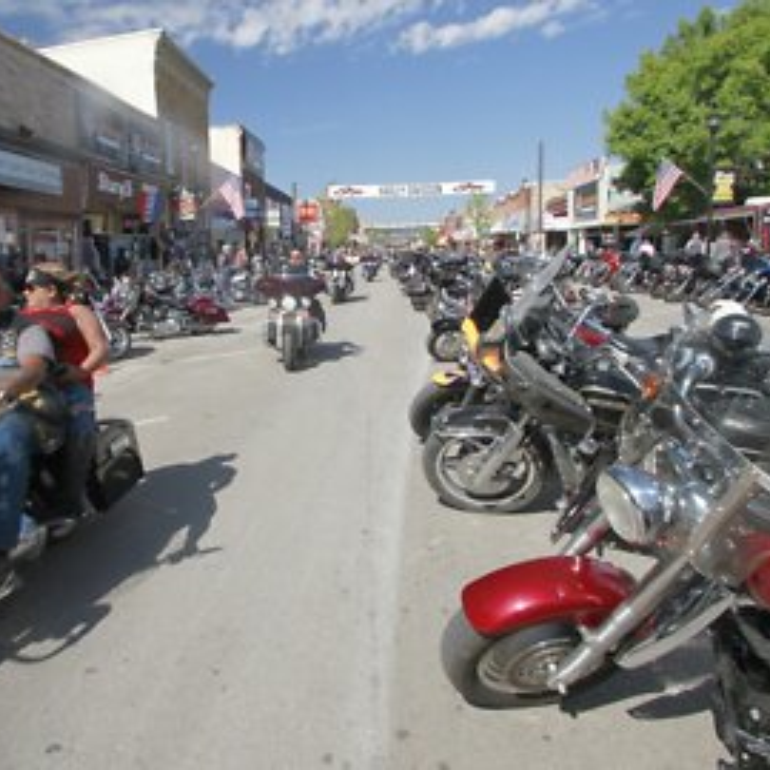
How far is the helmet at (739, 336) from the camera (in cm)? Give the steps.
Edges: (709, 334), (762, 334)
Physical span ≈ 24.8 cm
Apparent span = 762 - 709 = 53 px
Focal length ≈ 900 px
Distance from the camera = focal length · physical span / apparent span = 900 · 24.8 / 53 = 421.1 cm
